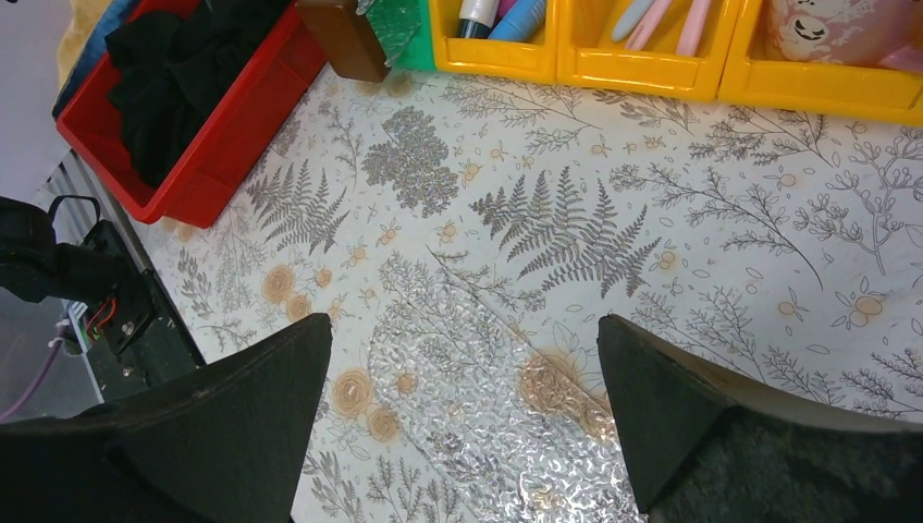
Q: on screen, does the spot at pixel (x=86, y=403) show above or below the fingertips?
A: below
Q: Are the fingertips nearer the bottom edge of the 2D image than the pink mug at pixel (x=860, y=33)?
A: yes
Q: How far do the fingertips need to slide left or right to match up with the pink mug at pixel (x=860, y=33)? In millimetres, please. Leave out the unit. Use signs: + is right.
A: 223
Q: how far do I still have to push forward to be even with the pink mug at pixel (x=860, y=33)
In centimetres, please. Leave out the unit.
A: 18.9
